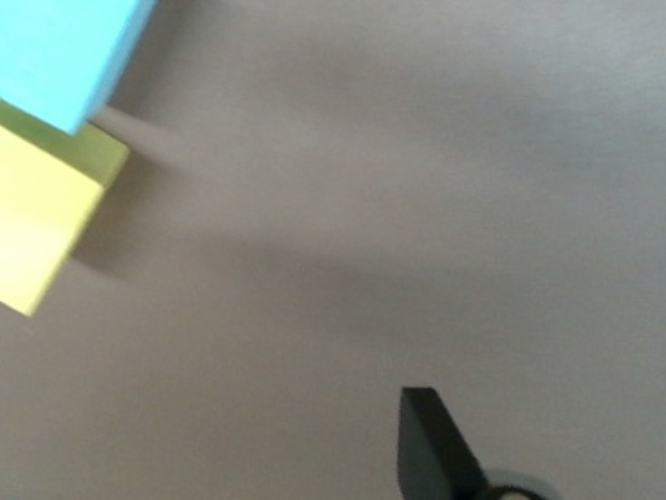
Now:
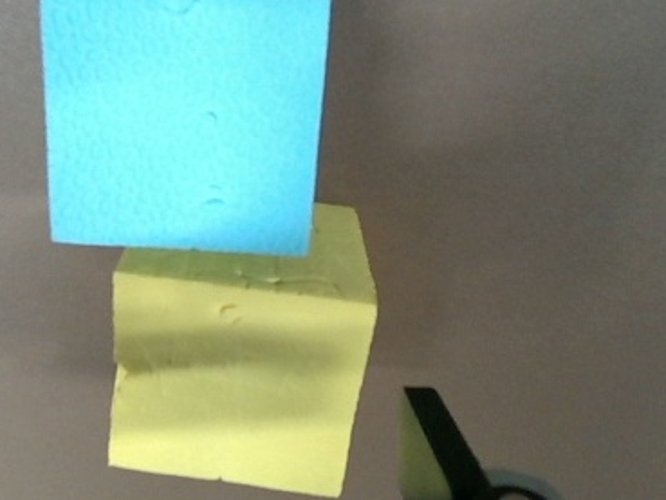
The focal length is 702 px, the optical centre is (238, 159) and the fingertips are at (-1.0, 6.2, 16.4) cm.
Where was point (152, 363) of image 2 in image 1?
out of view
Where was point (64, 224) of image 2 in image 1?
out of view
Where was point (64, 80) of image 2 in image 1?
out of view
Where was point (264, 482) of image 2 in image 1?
out of view
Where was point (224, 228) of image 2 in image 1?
[27, 94]
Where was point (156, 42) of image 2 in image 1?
out of view
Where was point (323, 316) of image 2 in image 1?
[65, 179]
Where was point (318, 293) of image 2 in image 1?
[68, 163]
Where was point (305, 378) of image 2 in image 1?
[36, 217]
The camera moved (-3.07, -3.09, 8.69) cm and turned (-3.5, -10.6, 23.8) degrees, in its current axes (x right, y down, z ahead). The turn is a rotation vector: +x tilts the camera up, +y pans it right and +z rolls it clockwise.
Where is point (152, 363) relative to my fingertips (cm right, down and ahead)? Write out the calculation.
In image 1: out of view, so can't triangulate
Depth by eye ≈ 17.3 cm
Right of the camera = (x - centre x) × depth / focal length = (152 - 238) × 17.3 / 702 = -2.1 cm
Down from the camera = (y - centre y) × depth / focal length = (363 - 159) × 17.3 / 702 = 5.0 cm
From the fingertips = (right, down, depth) - fingertips = (-2.1, 5.0, 17.3) - (-1.0, 6.2, 16.4) = (-1.1, -1.2, 0.9) cm
Between the fingers? maybe
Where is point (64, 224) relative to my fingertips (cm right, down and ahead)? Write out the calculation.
In image 1: out of view, so can't triangulate
Depth by eye ≈ 15.8 cm
Right of the camera = (x - centre x) × depth / focal length = (64 - 238) × 15.8 / 702 = -3.9 cm
Down from the camera = (y - centre y) × depth / focal length = (224 - 159) × 15.8 / 702 = 1.5 cm
From the fingertips = (right, down, depth) - fingertips = (-3.9, 1.5, 15.8) - (-1.0, 6.2, 16.4) = (-2.9, -4.7, -0.6) cm
Between the fingers? no
